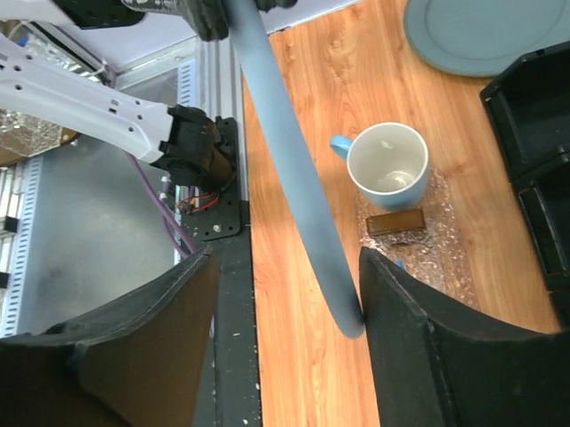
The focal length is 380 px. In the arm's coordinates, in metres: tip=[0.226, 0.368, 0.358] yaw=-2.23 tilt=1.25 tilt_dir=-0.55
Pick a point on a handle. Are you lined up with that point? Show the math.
Handle: at (339, 141)
Spot straight below the gripper: (380, 321)
Offset right in the picture ≈ -0.017 m
Offset up in the picture ≈ 0.190 m
Picture right, in the arm's axes = (cos(yaw), sin(yaw)) = (cos(-2.23), sin(-2.23)) = (-0.612, -0.790)
Picture up, in the arm's axes = (-sin(yaw), cos(yaw)) = (0.790, -0.612)
Move = offset right × picture right + offset up × picture up = -0.017 × (-0.612, -0.790) + 0.190 × (0.790, -0.612) = (0.161, -0.103) m
New position = tip + move = (0.226, 0.368) + (0.161, -0.103) = (0.387, 0.265) m
Distance to move = √(0.161² + (-0.103)²) = 0.191 m
Lined up (within 0.02 m)? 0.191 ≥ 0.02, so no
